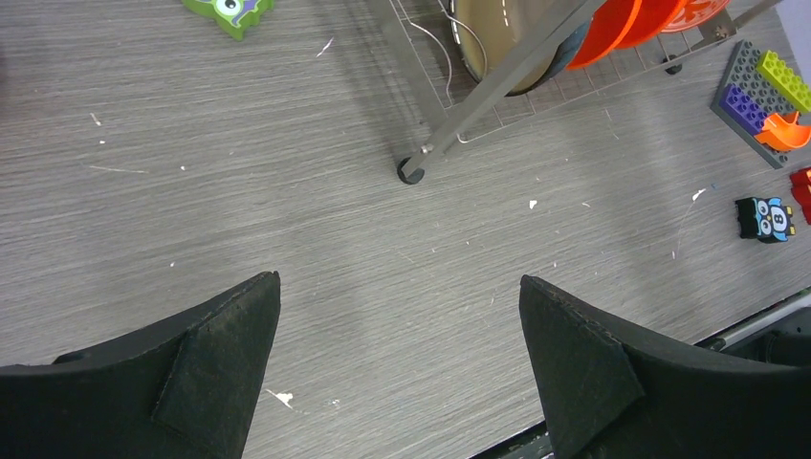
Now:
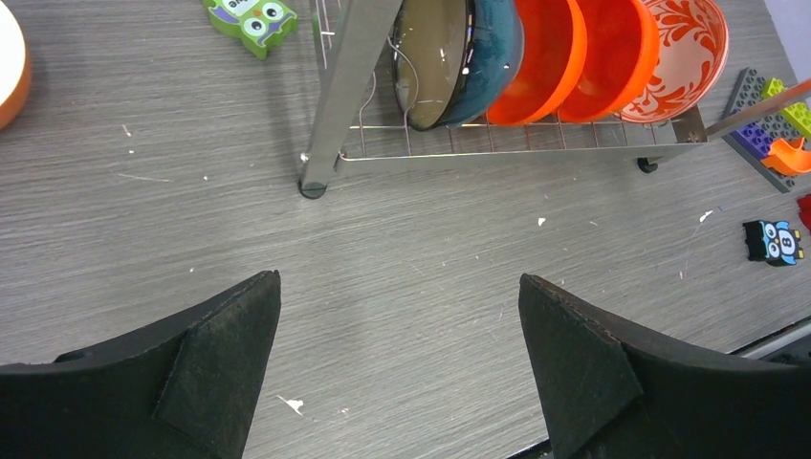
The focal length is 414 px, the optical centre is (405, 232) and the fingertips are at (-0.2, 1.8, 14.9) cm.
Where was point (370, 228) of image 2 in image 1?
[357, 215]
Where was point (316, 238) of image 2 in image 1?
[301, 228]
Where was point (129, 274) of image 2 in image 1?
[106, 271]
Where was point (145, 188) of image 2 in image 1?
[119, 181]
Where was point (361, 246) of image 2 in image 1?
[349, 234]
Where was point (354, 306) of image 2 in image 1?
[342, 296]
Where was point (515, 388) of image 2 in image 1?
[507, 373]
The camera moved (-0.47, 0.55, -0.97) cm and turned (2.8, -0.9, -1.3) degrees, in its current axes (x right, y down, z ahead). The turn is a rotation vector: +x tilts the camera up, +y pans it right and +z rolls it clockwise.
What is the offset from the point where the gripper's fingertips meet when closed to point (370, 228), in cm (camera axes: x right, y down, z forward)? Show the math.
In image 1: (357, 215)
Lens distortion: small
With the camera's turn undone = (357, 215) rotated by (-2.8, 0.9, 1.3) degrees = (364, 234)
Disparity in x = 364 - 370 = -6 px, too small to triangulate
Depth: about 35.6 cm
Right of the camera = (x - centre x) * depth / focal length = (370 - 405) * 35.6 / 414 = -3.0 cm
Down from the camera = (y - centre y) * depth / focal length = (228 - 232) * 35.6 / 414 = -0.3 cm
From the fingertips = (right, down, depth) - fingertips = (-3.0, -0.3, 35.6) - (-0.2, 1.8, 14.9) = (-2.8, -2.1, 20.7) cm
Between the fingers? no
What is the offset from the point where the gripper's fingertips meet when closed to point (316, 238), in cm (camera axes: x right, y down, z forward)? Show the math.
In image 1: (301, 228)
Lens distortion: small
With the camera's turn undone = (301, 228) rotated by (-2.8, 0.9, 1.3) degrees = (308, 246)
Disparity in x = 308 - 316 = -8 px, too small to triangulate
Depth: about 34.0 cm
Right of the camera = (x - centre x) * depth / focal length = (316 - 405) * 34.0 / 414 = -7.3 cm
Down from the camera = (y - centre y) * depth / focal length = (238 - 232) * 34.0 / 414 = 0.5 cm
From the fingertips = (right, down, depth) - fingertips = (-7.3, 0.5, 34.0) - (-0.2, 1.8, 14.9) = (-7.1, -1.3, 19.1) cm
Between the fingers? no
